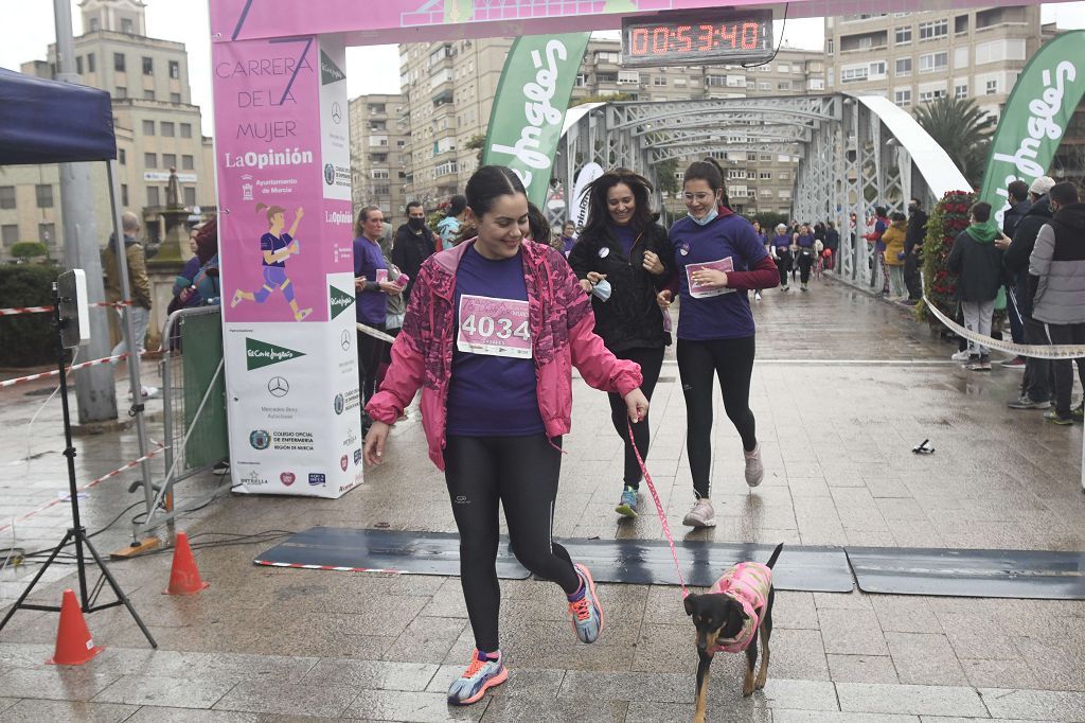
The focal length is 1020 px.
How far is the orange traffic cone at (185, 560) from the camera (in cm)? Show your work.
Edge pixels: (184, 531), (173, 595)
Physical size ≈ 31.2 cm
Size in the image = √((184 - 173)² + (595 - 531)²) = 65 px
Depth = focal length · physical size / size in the image = 1020 · 31.2 / 65 = 489.6 cm
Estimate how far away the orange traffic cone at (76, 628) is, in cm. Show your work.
Edge pixels: (70, 588), (57, 665)
Physical size ≈ 31.7 cm
Size in the image = √((70 - 57)² + (665 - 588)²) = 78 px
Depth = focal length · physical size / size in the image = 1020 · 31.7 / 78 = 414.5 cm
